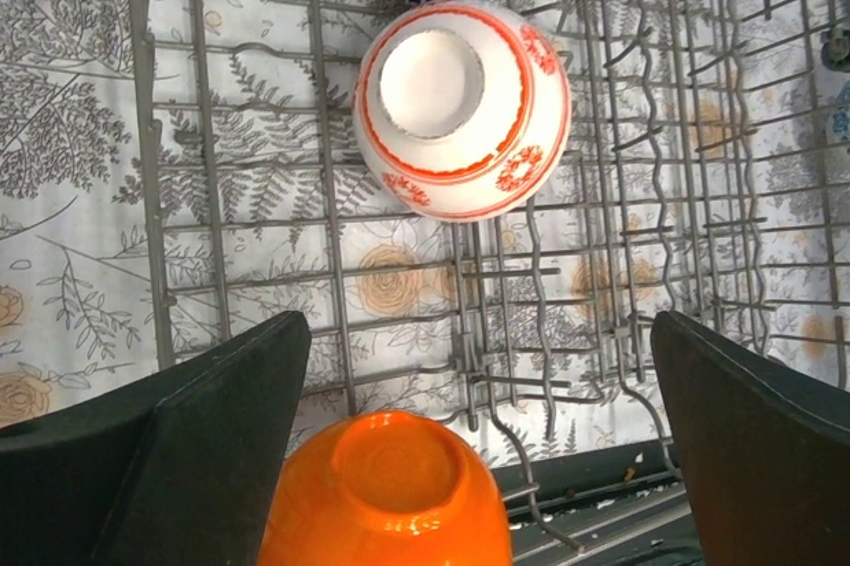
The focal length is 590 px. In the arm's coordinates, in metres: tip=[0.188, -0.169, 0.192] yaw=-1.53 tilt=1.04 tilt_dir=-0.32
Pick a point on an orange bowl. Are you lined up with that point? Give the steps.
Orange bowl: at (389, 504)
Going straight down, the gripper lands at: (303, 297)
Gap right in the picture ≈ 0.008 m
Gap up in the picture ≈ -0.073 m
Picture right, in the arm's axes = (cos(yaw), sin(yaw)) = (cos(-1.53), sin(-1.53)) = (0.041, -0.999)
Picture up, in the arm's axes = (-sin(yaw), cos(yaw)) = (0.999, 0.041)
Move = gap right * picture right + gap up * picture up = 0.008 * (0.041, -0.999) + (-0.073) * (0.999, 0.041) = (-0.073, -0.011) m
New position = tip + move = (0.188, -0.169) + (-0.073, -0.011) = (0.115, -0.180) m
Length of the move = sqrt((-0.073)^2 + (-0.011)^2) = 0.074 m
Lined up (within 0.02 m)? 0.074 >= 0.02, so no
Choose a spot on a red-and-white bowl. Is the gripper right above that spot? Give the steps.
Red-and-white bowl: at (463, 106)
Going straight down, the gripper lands at: (303, 297)
Gap right in the picture ≈ 0.041 m
Gap up in the picture ≈ 0.082 m
Picture right, in the arm's axes = (cos(yaw), sin(yaw)) = (cos(-1.53), sin(-1.53)) = (0.041, -0.999)
Picture up, in the arm's axes = (-sin(yaw), cos(yaw)) = (0.999, 0.041)
Move = gap right * picture right + gap up * picture up = 0.041 * (0.041, -0.999) + 0.082 * (0.999, 0.041) = (0.084, -0.038) m
New position = tip + move = (0.188, -0.169) + (0.084, -0.038) = (0.272, -0.207) m
Length of the move = sqrt(0.084^2 + (-0.038)^2) = 0.092 m
Lined up (within 0.02 m)? 0.092 >= 0.02, so no
